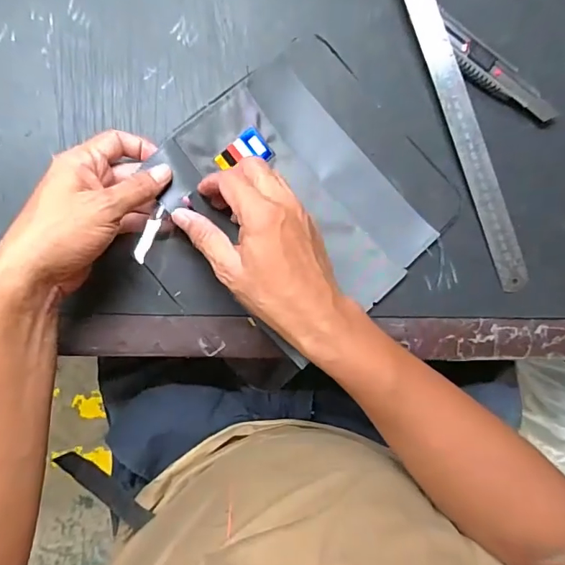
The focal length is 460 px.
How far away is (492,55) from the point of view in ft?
1.417

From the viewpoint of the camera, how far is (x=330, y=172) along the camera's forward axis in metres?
0.418

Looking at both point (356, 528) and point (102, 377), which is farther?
point (102, 377)

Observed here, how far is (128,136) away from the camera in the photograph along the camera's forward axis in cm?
35.5

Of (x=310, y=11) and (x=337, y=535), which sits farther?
(x=310, y=11)

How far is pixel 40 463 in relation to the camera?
1.103ft

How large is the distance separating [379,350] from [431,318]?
12.6 centimetres

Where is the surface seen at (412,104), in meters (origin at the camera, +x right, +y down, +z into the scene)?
(0.120, -0.164, 0.425)

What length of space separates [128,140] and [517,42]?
37.5 centimetres

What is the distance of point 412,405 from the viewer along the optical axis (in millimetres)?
318

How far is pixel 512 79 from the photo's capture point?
436mm

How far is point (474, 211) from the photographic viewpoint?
1.411ft

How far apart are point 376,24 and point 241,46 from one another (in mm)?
128

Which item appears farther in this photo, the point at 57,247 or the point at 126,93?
the point at 126,93

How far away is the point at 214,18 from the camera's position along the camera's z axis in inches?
16.25

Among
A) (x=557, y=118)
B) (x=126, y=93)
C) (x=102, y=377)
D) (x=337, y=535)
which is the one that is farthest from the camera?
(x=102, y=377)

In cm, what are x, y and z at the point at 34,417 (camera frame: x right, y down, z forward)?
(-17.5, 9.5, 32.4)

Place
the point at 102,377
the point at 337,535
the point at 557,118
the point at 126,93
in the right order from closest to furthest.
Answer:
1. the point at 337,535
2. the point at 126,93
3. the point at 557,118
4. the point at 102,377

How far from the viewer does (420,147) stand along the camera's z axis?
426mm

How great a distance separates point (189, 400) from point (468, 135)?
1.204 feet

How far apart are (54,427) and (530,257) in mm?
1055

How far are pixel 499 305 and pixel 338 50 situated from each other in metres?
0.282

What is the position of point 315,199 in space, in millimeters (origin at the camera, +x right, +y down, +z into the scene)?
(30, -75, 418)
